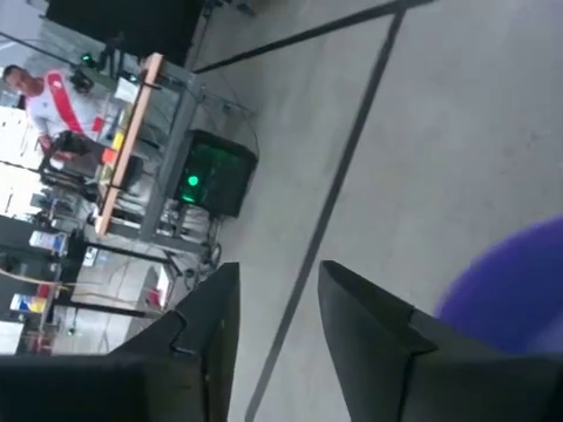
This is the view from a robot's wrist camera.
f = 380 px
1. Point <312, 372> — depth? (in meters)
1.408 m
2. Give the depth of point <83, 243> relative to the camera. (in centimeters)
240.8 cm
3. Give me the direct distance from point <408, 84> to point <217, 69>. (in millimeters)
1815 mm
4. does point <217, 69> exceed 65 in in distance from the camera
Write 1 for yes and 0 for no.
1
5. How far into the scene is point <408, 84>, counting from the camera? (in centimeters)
145.6 cm
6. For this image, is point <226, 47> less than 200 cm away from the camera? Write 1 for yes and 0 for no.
0
